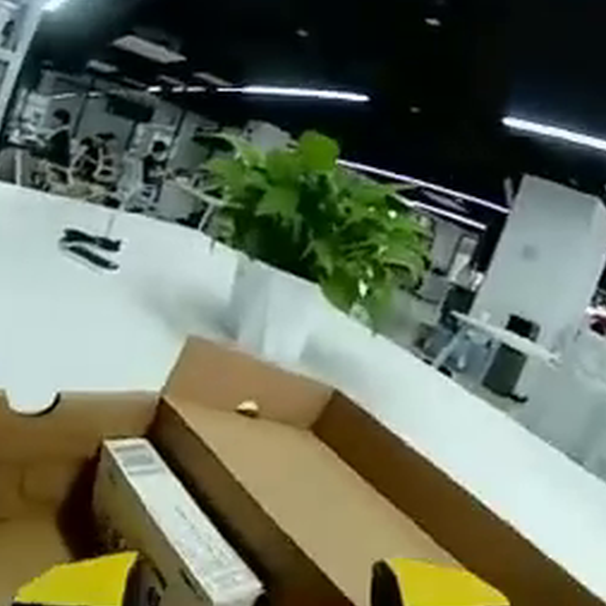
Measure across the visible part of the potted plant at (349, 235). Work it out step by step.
Actual size ≈ 26.6 cm
Endpoints: (241, 253), (421, 224)
Size in the image = √((421 - 241)² + (253 - 224)²) = 182 px
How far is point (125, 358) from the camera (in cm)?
55.3
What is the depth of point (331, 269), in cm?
65.7
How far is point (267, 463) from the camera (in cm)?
27.1
